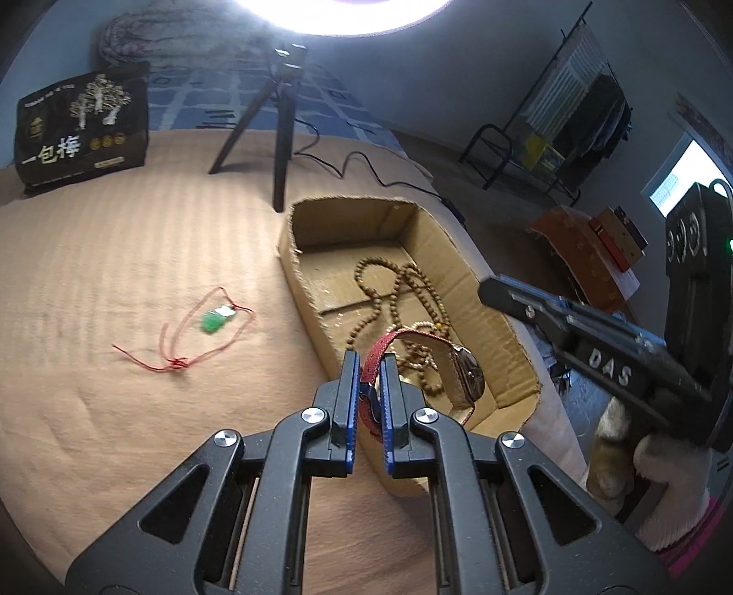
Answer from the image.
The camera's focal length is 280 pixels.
Prompt: Is the spot at pixel (153, 314) more remote from the camera than the spot at pixel (293, 88)? (Y/N)
Response: N

Prompt: Tell me the distance from the camera to the spot at pixel (141, 341). Answer in mm. A rough figure will do.
Response: 171

Prompt: How far do you reckon the spot at pixel (293, 88) is from the spot at pixel (141, 341) (mm)? A rough figure will do.
Response: 298

Prompt: Does the spot at pixel (429, 283) lie beyond 700 millimeters of the camera? (Y/N)
Response: N

Prompt: what depth is the spot at pixel (173, 88) at
Answer in mm. A rough figure will do.
Response: 465

Prompt: Work out how far the spot at pixel (560, 421) is from the camera's viewpoint. Answer in mm. A rough figure will do.
Response: 296

Prompt: Let me know the depth of the spot at pixel (463, 169). Answer in mm. A rough figure will do.
Response: 1690

